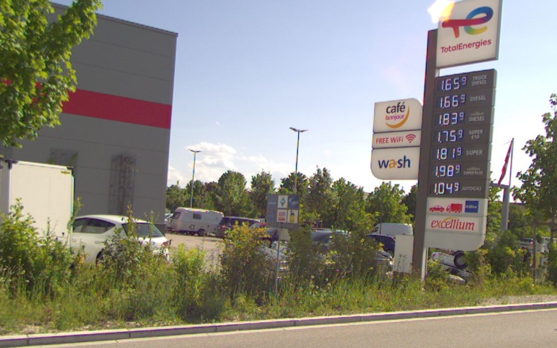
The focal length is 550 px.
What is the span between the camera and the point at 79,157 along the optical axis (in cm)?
2223

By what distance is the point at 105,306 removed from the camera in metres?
6.99

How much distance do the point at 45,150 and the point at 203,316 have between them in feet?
56.0

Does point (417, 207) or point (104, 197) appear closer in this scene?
point (417, 207)

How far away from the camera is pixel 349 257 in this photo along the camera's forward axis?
33.2 ft

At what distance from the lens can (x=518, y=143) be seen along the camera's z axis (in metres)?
17.0

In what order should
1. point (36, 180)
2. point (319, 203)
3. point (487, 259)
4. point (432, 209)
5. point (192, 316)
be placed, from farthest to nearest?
point (319, 203) > point (487, 259) > point (432, 209) > point (36, 180) > point (192, 316)

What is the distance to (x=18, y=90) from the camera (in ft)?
24.3

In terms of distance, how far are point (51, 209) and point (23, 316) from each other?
5.74 meters

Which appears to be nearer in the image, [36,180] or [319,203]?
[36,180]

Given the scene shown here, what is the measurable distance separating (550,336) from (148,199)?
1907 cm

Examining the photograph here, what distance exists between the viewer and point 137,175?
77.1 ft

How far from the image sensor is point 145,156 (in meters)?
23.7

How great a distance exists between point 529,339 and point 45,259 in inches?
274

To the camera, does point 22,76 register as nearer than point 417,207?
Yes

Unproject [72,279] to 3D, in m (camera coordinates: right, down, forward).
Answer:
(-3.13, 1.54, 8.09)

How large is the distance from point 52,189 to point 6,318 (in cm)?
607

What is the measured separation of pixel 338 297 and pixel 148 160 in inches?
668

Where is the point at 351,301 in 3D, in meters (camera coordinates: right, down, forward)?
(1.16, 1.95, 8.58)

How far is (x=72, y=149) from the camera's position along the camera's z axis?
22.1 m

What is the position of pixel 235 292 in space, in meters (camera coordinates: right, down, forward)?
(-0.66, 1.71, 8.10)

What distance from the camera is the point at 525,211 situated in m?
17.1

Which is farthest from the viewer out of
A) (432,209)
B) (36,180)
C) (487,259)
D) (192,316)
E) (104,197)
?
(104,197)
